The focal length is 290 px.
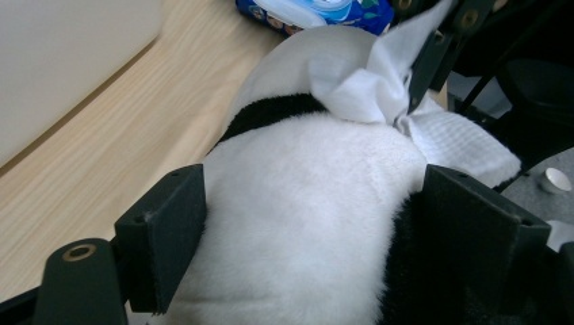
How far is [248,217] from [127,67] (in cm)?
24.8

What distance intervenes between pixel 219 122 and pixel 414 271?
217 millimetres

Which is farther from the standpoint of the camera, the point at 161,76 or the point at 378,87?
the point at 161,76

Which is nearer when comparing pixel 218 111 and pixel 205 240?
pixel 205 240

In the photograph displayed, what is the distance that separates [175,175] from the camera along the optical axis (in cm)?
8.7

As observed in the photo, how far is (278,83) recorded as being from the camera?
0.487 ft

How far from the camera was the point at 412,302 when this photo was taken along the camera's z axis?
0.250ft

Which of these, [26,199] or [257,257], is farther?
[26,199]

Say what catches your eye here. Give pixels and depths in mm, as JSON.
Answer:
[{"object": "plush panda", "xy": [305, 224], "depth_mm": 96}]

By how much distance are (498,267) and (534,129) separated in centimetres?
42.2

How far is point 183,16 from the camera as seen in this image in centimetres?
33.6

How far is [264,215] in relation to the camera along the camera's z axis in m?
0.10

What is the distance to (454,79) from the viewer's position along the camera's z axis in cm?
139.3

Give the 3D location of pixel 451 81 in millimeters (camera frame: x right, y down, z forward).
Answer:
(805, -389, 1413)

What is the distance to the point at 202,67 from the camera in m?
0.30

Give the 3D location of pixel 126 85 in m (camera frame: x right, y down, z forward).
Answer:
(-0.144, -0.069, 0.264)

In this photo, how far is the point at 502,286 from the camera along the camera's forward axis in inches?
2.50

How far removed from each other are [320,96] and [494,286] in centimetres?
8.5
